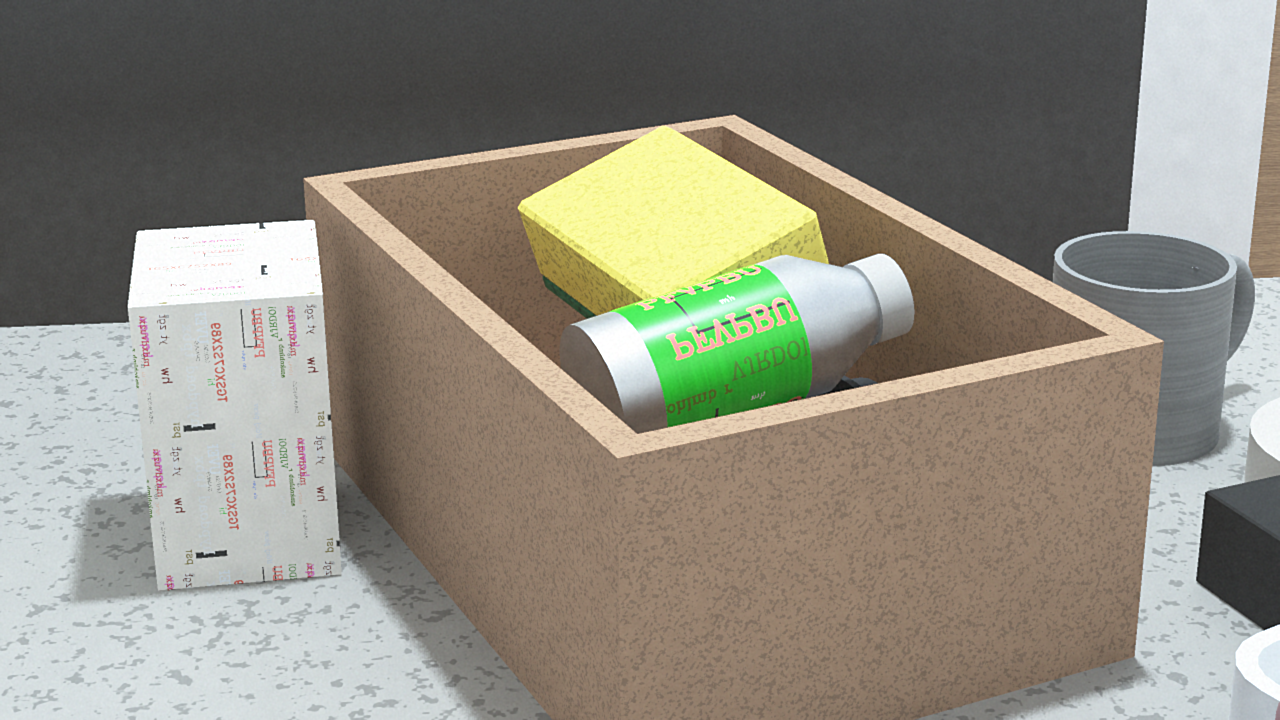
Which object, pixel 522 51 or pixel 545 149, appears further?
pixel 522 51

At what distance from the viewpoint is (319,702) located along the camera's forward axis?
73.6 centimetres

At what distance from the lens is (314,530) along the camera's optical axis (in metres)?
0.810

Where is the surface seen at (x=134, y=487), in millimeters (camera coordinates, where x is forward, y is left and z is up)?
(892, 209, -53)

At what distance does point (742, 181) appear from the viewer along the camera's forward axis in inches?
32.06

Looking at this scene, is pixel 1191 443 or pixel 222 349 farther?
pixel 1191 443

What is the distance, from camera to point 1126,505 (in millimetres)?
733

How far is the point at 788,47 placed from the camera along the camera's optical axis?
1.386m

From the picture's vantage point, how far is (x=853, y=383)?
78.8 centimetres

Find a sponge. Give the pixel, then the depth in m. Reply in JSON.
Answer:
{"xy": [659, 224], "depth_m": 0.805}

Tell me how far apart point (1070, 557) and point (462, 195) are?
31.2 centimetres

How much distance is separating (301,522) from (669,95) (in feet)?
2.112

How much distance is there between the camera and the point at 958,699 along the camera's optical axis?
0.729 m

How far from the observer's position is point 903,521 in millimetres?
691

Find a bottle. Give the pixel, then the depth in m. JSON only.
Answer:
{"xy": [737, 340], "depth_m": 0.719}

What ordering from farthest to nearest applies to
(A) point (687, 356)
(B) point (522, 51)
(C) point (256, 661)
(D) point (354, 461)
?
(B) point (522, 51) > (D) point (354, 461) > (C) point (256, 661) > (A) point (687, 356)

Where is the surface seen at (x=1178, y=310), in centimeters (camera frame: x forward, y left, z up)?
(87.6, -21.9, 2.0)

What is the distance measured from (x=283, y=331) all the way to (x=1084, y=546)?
0.292 metres

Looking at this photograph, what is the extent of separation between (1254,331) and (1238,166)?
137.3cm
